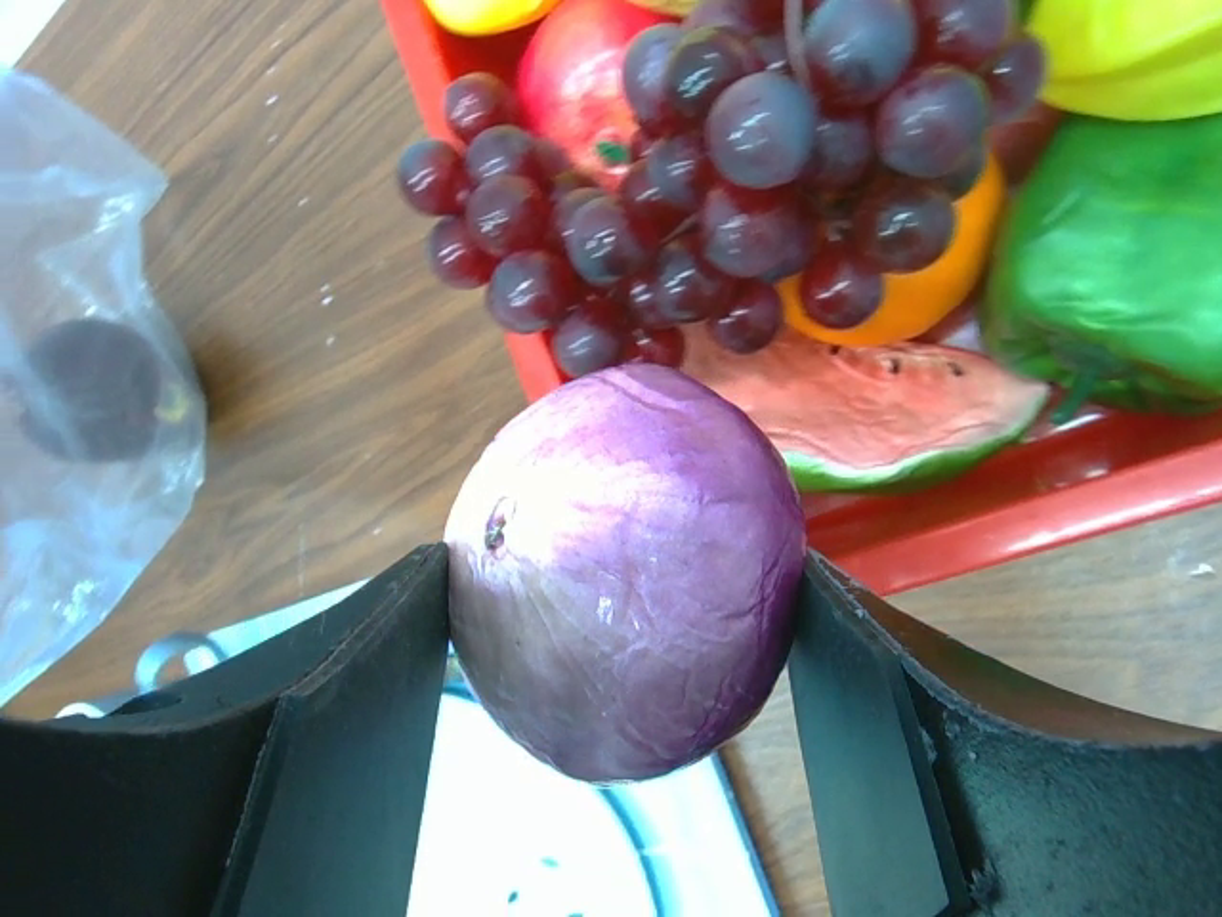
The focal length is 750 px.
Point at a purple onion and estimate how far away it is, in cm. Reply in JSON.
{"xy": [627, 505], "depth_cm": 12.0}
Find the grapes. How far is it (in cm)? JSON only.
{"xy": [736, 172], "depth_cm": 14.8}
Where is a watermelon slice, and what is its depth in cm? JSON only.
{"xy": [884, 405], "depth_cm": 23.6}
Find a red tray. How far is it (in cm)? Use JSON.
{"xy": [993, 512], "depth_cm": 18.5}
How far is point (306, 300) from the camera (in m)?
0.380
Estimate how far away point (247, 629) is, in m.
0.422
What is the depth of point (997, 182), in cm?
19.6
